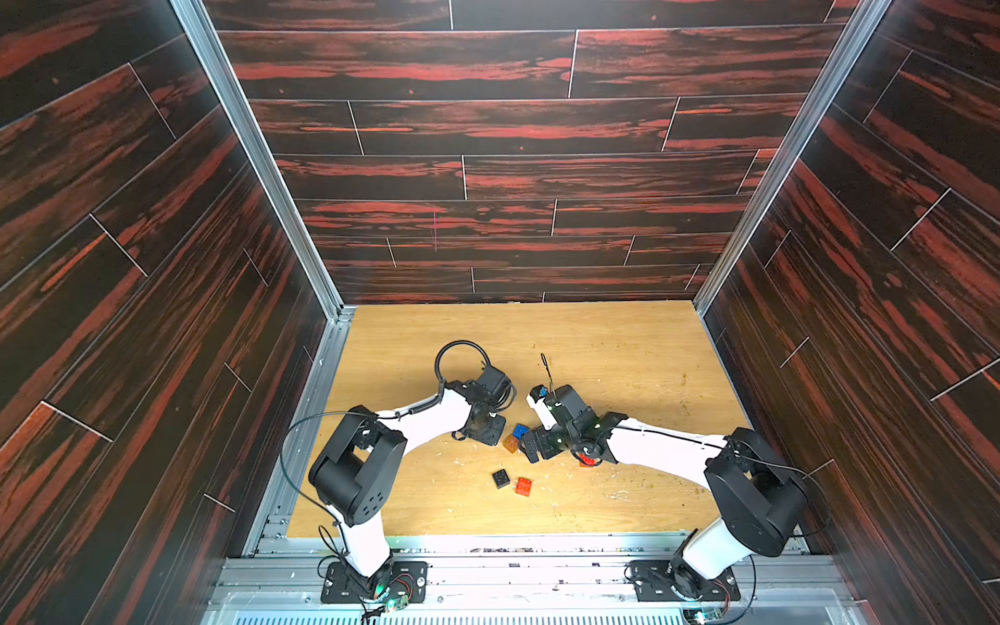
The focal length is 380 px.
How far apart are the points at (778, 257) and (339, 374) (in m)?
1.169
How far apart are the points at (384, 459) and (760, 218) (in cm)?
106.5
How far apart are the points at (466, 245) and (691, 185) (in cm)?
58.7
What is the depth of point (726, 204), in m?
0.979
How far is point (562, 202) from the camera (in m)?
0.958
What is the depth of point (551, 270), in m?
1.144
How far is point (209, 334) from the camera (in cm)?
73.1
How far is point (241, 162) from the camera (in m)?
0.843
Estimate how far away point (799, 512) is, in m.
0.464
